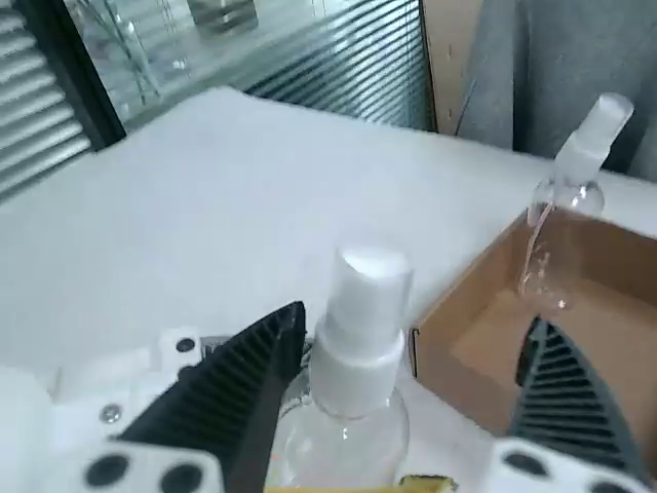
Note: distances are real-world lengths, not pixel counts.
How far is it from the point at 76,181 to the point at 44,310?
24.5 cm

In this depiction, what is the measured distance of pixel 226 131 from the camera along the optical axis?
64.9 centimetres

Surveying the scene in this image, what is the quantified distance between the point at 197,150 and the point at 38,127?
249mm

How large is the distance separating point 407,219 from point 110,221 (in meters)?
0.327

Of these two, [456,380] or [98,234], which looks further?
[98,234]

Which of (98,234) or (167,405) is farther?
(98,234)

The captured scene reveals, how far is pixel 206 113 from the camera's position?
0.707 m

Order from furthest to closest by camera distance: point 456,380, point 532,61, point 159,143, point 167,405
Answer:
1. point 159,143
2. point 532,61
3. point 456,380
4. point 167,405

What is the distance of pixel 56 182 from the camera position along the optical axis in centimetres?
60.9

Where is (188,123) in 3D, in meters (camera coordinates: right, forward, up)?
(-0.221, 0.690, 0.183)

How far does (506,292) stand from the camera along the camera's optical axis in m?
0.366

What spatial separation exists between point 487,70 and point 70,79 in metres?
0.584

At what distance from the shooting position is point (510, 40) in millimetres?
456

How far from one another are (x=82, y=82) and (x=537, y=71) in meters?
0.627

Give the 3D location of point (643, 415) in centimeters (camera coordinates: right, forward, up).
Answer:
(18.2, 27.5, -10.0)

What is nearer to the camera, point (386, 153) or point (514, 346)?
point (514, 346)

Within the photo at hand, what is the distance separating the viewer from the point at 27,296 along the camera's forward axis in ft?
1.433

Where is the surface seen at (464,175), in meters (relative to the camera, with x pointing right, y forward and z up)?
(0.133, 0.485, 0.075)

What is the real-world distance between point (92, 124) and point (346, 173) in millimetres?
450

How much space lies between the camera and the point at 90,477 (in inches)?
2.74

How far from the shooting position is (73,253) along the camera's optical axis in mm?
480

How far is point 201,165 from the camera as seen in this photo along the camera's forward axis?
0.585 m

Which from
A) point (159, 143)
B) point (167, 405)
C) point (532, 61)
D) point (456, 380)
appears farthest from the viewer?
point (159, 143)
